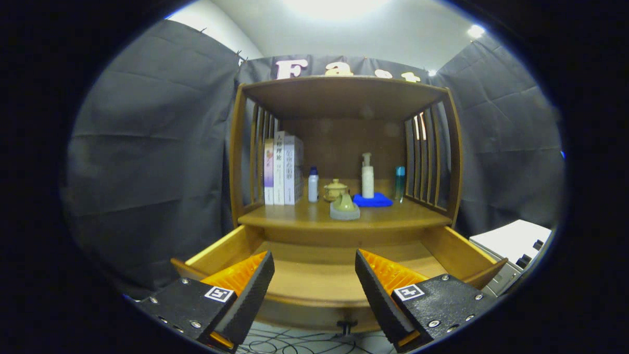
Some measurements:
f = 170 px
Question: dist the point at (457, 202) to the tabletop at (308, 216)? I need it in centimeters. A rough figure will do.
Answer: roughly 38 cm

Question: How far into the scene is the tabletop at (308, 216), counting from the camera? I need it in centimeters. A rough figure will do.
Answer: Looks like 42 cm.

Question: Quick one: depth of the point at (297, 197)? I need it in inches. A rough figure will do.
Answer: Around 23 in.

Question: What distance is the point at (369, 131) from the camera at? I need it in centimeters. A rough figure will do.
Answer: Approximately 66 cm.

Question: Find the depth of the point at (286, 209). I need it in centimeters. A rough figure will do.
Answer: Its depth is about 48 cm.

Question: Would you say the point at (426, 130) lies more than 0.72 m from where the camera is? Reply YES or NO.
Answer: NO.

